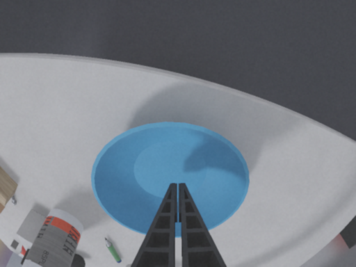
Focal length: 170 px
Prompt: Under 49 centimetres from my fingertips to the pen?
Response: Yes

